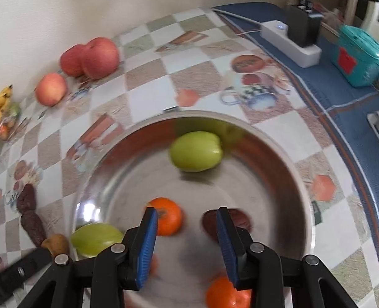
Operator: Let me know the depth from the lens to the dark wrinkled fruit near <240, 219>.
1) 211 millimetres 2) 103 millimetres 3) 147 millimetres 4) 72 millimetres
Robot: 3)
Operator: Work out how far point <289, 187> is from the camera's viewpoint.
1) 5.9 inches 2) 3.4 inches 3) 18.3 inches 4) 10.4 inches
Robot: 1)
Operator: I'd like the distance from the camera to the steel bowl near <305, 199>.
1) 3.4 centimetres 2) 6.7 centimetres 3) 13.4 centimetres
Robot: 3)
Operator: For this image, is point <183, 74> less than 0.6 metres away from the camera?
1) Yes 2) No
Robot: 1)
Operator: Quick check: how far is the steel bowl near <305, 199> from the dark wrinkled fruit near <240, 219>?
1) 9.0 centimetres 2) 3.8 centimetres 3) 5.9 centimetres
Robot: 3)
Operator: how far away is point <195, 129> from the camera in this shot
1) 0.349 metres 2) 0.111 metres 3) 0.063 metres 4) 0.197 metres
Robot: 4)
